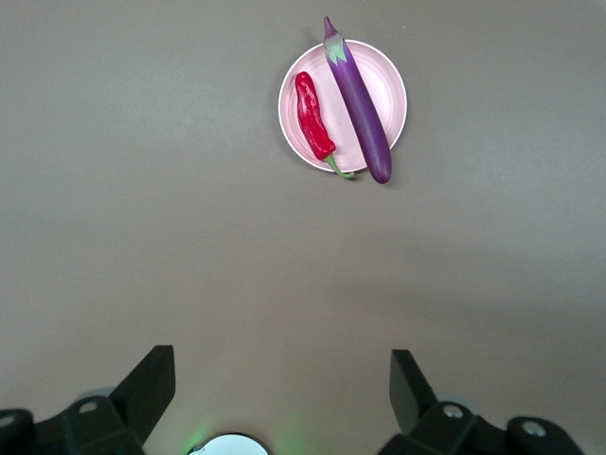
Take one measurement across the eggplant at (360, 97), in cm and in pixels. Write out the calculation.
Actual size: about 3.6 cm
Opposite edges: (345, 103), (369, 94)
Size in the image = sqrt((369 - 345)^2 + (103 - 94)^2) = 26 px
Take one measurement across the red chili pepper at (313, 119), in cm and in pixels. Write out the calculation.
Actual size: about 16.1 cm
Opposite edges: (295, 78), (338, 175)
Size in the image = sqrt((338 - 295)^2 + (175 - 78)^2) = 106 px
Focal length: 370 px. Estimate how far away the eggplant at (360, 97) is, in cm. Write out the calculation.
Depth = focal length * actual size / size in the image = 370 * 3.6 / 26 = 51.2 cm
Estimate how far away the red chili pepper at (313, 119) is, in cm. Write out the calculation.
Depth = focal length * actual size / size in the image = 370 * 16.1 / 106 = 56.2 cm
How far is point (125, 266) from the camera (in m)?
0.644
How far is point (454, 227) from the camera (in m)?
0.618
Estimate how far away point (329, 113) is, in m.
0.591
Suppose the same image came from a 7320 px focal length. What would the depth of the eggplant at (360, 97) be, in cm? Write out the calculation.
Depth = focal length * actual size / size in the image = 7320 * 3.6 / 26 = 1013.5 cm
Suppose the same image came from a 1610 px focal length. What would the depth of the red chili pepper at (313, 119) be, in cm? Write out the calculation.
Depth = focal length * actual size / size in the image = 1610 * 16.1 / 106 = 244.5 cm
